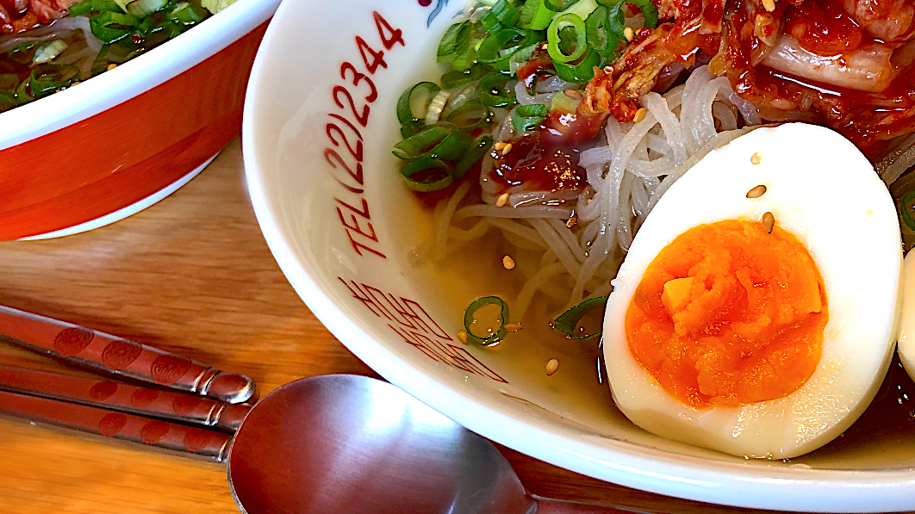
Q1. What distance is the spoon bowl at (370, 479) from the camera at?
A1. ~18.9 centimetres

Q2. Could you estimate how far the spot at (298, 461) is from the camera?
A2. ~19.1 centimetres

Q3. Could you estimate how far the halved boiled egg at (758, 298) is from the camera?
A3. ~17.6 centimetres

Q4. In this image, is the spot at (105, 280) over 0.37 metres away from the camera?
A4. no

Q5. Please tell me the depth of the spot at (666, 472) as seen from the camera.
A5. ~13.9 centimetres

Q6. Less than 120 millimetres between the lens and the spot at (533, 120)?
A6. no

